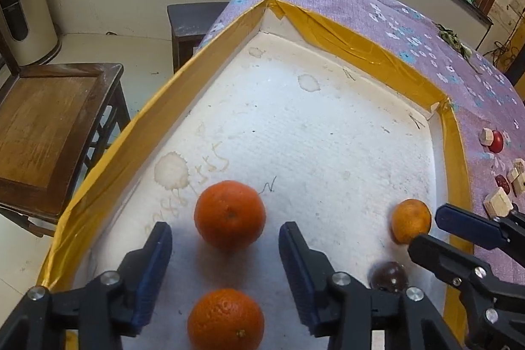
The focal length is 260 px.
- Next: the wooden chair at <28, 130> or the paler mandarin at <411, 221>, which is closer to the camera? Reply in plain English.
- Between the wooden chair at <28, 130> and the paler mandarin at <411, 221>, the one more in the foreground is the paler mandarin.
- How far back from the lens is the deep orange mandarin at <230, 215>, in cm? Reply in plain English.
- The distance from the camera to the deep orange mandarin at <230, 215> is 11.6 centimeters.
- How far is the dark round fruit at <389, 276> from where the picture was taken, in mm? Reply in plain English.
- The dark round fruit at <389, 276> is at a depth of 117 millimeters.
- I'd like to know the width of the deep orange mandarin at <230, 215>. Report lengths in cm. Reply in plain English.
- The breadth of the deep orange mandarin at <230, 215> is about 3.4 centimeters.
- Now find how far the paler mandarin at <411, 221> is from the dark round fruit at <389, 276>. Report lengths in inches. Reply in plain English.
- The estimated distance from the paler mandarin at <411, 221> to the dark round fruit at <389, 276> is 1.6 inches.
